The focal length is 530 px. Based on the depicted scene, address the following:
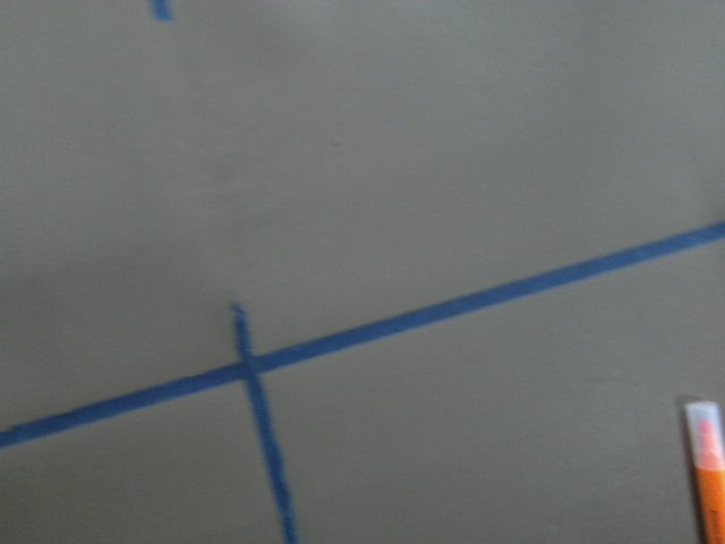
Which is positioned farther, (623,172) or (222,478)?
(623,172)

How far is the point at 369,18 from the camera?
30.9cm

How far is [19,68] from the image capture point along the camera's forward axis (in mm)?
297

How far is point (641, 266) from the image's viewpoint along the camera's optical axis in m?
0.310

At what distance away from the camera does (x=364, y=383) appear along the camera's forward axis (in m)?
0.298

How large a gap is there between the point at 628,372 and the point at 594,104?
0.522ft

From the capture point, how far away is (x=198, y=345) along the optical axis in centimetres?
29.4

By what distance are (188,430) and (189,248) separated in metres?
0.101

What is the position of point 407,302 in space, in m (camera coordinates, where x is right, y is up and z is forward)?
(0.025, -0.015, 0.302)

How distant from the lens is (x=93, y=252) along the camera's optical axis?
29.4cm

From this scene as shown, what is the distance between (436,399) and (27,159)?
267 mm

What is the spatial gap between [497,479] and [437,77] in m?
0.235

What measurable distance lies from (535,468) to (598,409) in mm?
50

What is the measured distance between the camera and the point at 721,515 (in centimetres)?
29.9

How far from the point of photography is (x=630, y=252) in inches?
12.22

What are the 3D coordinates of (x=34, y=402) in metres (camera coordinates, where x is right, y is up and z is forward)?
(-0.180, -0.070, 0.288)

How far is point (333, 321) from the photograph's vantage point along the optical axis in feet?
0.981

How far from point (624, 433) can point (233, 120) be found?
28.8cm

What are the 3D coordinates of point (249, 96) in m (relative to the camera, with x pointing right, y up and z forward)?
(-0.065, 0.102, 0.303)
